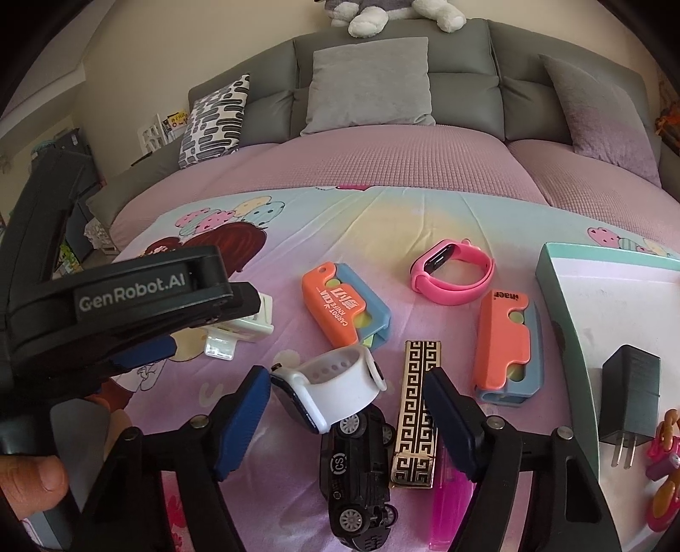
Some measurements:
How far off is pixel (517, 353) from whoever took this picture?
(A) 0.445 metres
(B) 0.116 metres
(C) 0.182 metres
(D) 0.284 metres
B
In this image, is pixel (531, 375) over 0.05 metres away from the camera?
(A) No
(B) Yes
B
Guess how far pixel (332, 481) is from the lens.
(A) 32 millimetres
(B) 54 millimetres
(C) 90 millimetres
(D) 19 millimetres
C
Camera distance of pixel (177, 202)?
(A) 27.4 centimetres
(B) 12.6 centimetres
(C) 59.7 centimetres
C
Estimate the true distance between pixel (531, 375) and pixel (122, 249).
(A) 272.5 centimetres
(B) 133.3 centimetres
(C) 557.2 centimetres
B
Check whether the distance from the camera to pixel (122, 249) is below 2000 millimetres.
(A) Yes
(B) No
A
